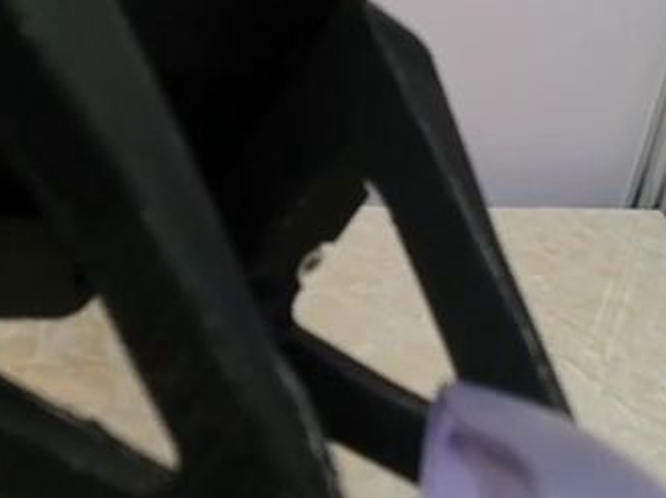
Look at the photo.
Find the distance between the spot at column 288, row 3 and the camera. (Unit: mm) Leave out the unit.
153
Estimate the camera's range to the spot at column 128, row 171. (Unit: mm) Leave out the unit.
86
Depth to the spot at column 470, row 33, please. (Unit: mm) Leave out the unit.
834
